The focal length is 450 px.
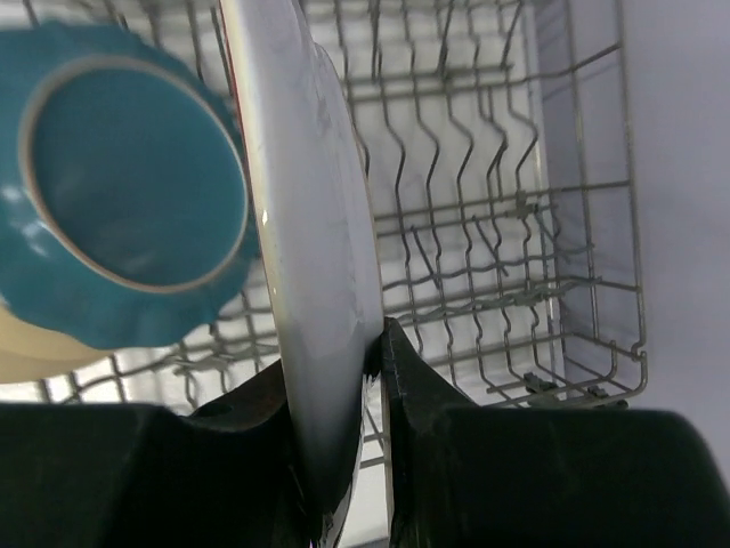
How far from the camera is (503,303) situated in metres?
0.42

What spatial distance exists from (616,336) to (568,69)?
9.30 inches

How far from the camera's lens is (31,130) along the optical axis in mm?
217

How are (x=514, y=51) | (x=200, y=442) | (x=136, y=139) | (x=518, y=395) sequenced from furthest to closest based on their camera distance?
(x=518, y=395)
(x=514, y=51)
(x=136, y=139)
(x=200, y=442)

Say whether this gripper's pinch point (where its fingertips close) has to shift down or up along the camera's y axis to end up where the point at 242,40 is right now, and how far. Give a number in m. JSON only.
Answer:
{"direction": "up", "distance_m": 0.058}

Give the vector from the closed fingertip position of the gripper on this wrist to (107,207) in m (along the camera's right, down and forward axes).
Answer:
(-0.142, -0.054, 0.096)

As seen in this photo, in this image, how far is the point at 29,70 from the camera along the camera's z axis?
22.6cm

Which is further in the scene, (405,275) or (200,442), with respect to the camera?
(405,275)

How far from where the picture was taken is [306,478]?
9.6 cm

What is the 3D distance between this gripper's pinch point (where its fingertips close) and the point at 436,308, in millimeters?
272

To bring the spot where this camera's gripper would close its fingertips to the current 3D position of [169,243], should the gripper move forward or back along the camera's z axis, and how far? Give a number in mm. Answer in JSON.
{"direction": "forward", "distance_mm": 123}

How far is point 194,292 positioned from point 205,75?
184mm

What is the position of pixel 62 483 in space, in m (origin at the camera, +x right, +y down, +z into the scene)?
(-0.022, 0.015, 0.031)

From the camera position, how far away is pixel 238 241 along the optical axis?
12.52 inches

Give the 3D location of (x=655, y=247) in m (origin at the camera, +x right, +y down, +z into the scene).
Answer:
(0.216, -0.019, 0.341)

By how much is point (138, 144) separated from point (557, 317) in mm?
383

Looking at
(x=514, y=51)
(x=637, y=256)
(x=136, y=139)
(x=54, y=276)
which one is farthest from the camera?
(x=514, y=51)

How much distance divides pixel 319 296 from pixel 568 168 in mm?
379

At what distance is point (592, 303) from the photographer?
1.346ft

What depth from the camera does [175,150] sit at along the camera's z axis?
0.28m

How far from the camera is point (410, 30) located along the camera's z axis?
1.250ft

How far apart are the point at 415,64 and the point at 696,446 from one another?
1.320ft

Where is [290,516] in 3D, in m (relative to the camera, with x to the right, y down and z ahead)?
(-0.017, 0.049, 0.089)

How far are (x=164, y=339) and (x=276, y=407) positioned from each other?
0.23 m

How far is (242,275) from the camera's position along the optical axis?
33.2 cm

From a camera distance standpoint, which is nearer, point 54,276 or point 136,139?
point 54,276

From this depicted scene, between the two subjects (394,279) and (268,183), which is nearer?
(268,183)
